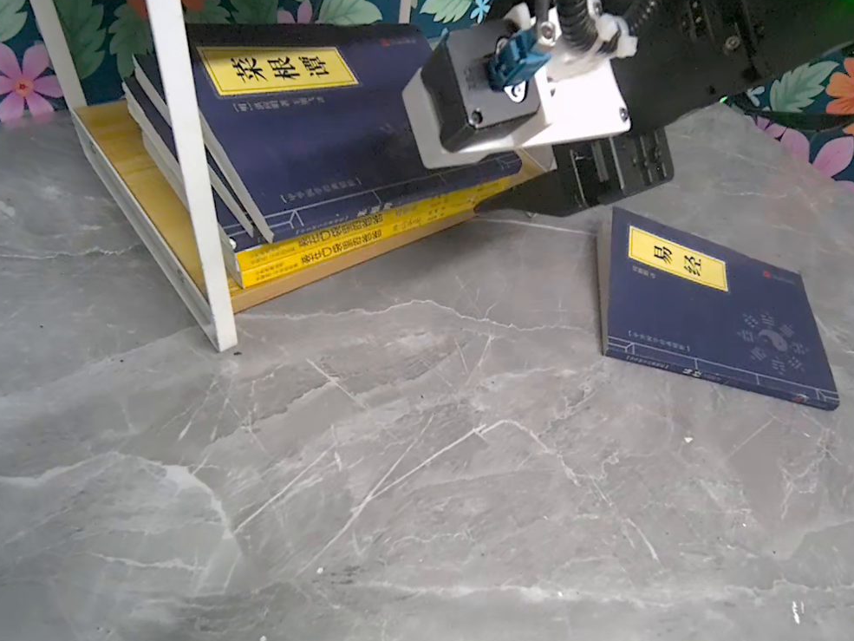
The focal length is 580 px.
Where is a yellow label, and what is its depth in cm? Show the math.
Location: (652, 251)
Endpoints: (629, 241), (726, 279)
Span in the image = √((726 - 629)² + (279 - 241)²) = 104 px
Physical span ≈ 9.1 cm
Distance = focal length · physical span / span in the image = 580 · 9.1 / 104 = 50.8 cm
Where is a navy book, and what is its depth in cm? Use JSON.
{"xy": [704, 312], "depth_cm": 46.2}
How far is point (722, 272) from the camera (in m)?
0.490
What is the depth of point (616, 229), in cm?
47.4
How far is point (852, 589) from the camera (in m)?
0.355
